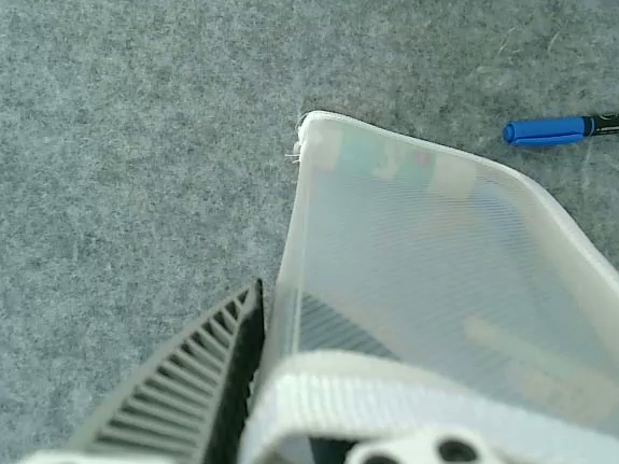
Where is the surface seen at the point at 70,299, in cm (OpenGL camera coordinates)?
(-12.0, -3.4, -24.7)

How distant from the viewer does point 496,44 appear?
24.9cm

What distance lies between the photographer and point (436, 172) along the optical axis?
24.2 cm

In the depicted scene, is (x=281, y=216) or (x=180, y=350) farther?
(x=281, y=216)

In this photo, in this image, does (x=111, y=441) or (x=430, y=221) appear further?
(x=430, y=221)

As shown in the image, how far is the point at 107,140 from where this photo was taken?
9.82 inches

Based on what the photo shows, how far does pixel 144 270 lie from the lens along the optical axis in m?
0.248

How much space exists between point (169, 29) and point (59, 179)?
0.094m

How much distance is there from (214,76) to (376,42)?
8.4cm

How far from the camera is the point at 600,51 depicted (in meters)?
0.249

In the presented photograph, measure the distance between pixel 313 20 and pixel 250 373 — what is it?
19.9 centimetres

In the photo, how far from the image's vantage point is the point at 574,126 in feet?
0.791

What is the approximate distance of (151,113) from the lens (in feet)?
0.819

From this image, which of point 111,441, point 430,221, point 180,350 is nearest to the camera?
point 111,441

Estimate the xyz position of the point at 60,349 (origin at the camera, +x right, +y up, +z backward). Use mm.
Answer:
(-125, -59, -247)

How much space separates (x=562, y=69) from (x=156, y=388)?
249 mm

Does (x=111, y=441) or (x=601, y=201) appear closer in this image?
(x=111, y=441)

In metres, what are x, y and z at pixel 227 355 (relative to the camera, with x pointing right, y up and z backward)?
(-0.017, -0.026, -0.103)

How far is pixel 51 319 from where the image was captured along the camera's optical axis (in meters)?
0.247

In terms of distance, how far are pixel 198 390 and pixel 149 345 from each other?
168 millimetres

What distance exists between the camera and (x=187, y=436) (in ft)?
0.265

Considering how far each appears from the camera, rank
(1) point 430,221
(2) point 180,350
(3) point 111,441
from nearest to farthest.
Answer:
(3) point 111,441 < (2) point 180,350 < (1) point 430,221

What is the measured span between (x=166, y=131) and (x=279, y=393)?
192mm
